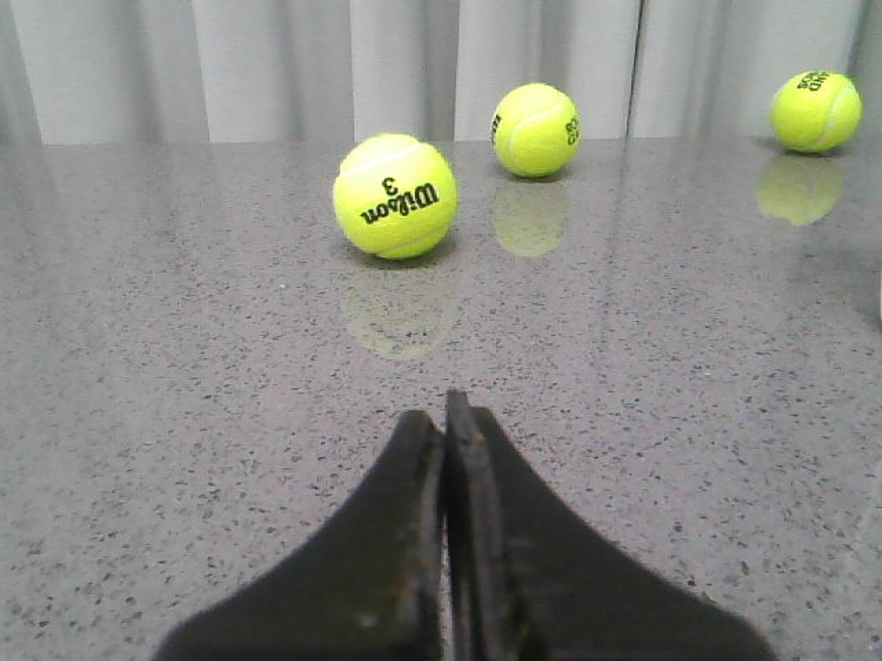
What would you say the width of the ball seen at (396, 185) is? 68 mm.
